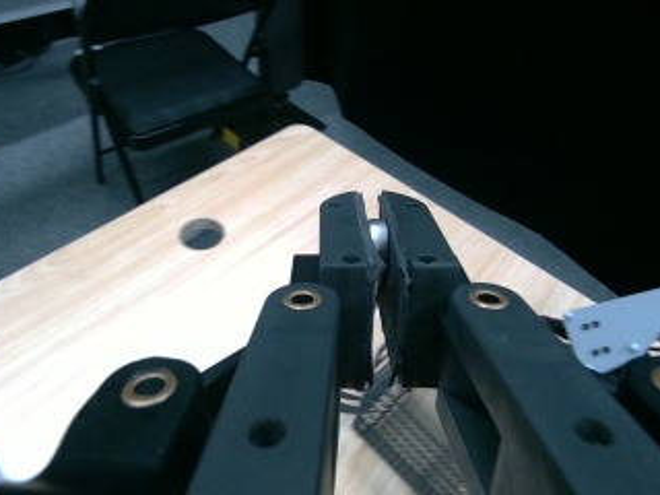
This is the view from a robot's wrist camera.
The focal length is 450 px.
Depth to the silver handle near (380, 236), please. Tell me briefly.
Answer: Somewhere near 103 mm.
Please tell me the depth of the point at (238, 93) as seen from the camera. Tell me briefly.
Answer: Somewhere near 1145 mm.
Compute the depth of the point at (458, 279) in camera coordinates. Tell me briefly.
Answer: Estimated at 85 mm.
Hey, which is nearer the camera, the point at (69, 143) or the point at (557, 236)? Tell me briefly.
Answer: That would be the point at (557, 236).
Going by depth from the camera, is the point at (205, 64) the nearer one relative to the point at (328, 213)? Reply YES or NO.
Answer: NO.
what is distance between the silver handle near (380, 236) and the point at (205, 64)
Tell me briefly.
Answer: roughly 1248 mm
